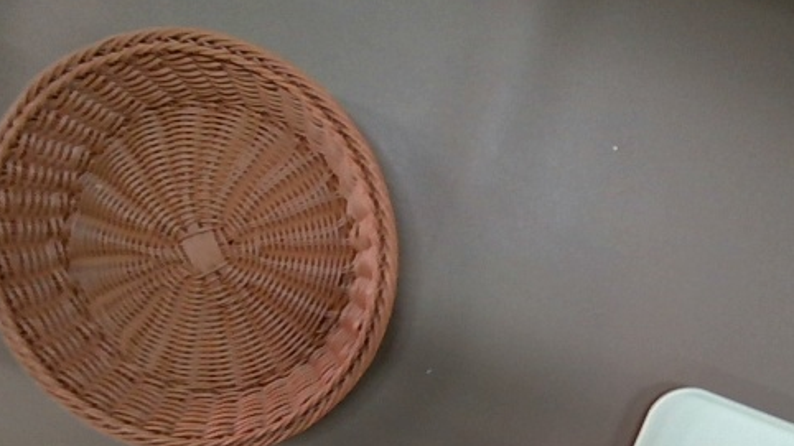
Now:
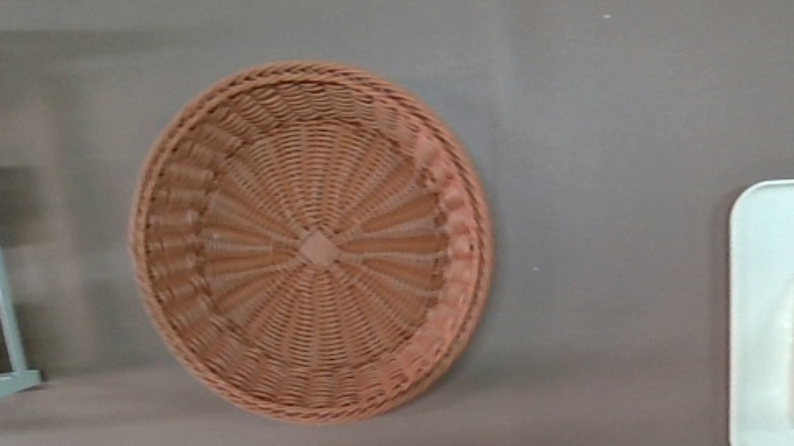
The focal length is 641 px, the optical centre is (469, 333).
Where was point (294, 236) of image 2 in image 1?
[182, 225]
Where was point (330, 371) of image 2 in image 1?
[163, 382]
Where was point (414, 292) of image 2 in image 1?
[288, 340]
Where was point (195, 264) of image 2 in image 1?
[62, 205]
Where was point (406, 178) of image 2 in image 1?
[329, 219]
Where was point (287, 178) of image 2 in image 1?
[203, 161]
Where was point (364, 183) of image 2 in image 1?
[284, 204]
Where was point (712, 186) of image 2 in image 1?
[645, 368]
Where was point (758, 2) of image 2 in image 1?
[771, 205]
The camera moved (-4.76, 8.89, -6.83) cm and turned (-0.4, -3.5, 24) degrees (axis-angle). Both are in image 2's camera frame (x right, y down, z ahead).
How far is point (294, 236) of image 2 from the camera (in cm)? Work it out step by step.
Match in image 1: (182, 225)
Lens distortion: small
With the camera's turn undone = (182, 225) rotated by (0.4, 3.5, -24) degrees = (207, 338)
Disparity in y = 338 - 236 = 102 px
Pixels from centre = 338 - 333 = 5 px
Depth = (focal length · move down - pixels from centre · move ahead) / disparity = (641 · 8.89 - 5 · (-6.83)) / 102 = (5698.49 - (-34.15)) / 102 = 5732.64 / 102 = 56.2 cm
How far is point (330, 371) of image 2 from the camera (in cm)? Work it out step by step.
Match in image 1: (163, 382)
Lens distortion: small
With the camera's turn undone = (163, 382) rotated by (0.4, 3.5, -24) degrees = (253, 486)
Disparity in y = 486 - 371 = 115 px
Pixels from centre = 486 - 333 = 153 px
Depth = (focal length · move down - pixels from centre · move ahead) / disparity = (641 · 8.89 - 153 · (-6.83)) / 115 = (5698.49 - (-1044.99)) / 115 = 6743.48 / 115 = 58.6 cm
